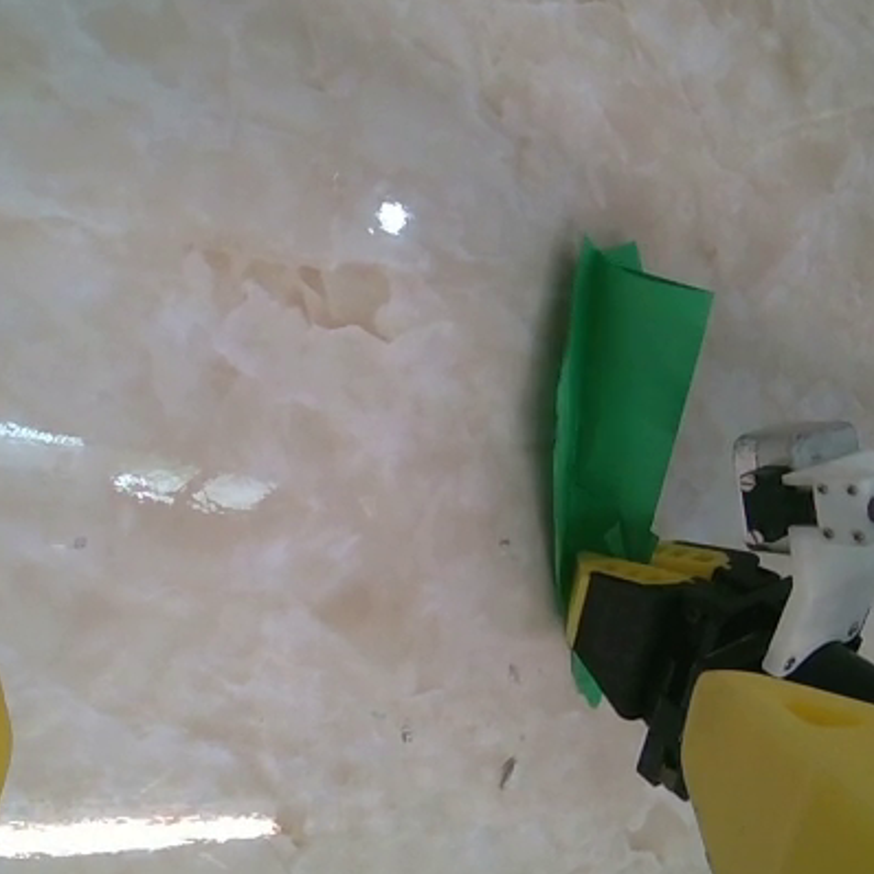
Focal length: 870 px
<question>From the jaws, how far left or right is the green paper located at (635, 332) (cm)?</question>
<answer>Measured left/right from the fingertips, the green paper sits 12.4cm to the right.</answer>
<question>What's the depth of the green paper in this frame (cm)?</question>
<answer>The range from the camera to the green paper is 37.2cm.</answer>
